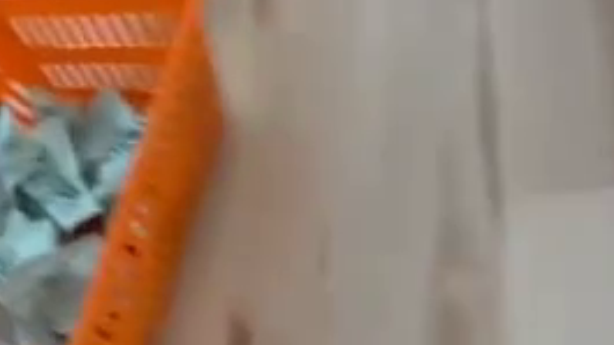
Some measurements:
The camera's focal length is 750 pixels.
Camera distance of the surface at x=223, y=332? Answer: 250 mm
Which is nearer in depth, the surface at x=369, y=103 or the surface at x=612, y=255? Answer: The surface at x=612, y=255
dist the surface at x=369, y=103 to the surface at x=17, y=246? Answer: 136 mm
For this image, determine the depth of the surface at x=10, y=295. Answer: 239 mm
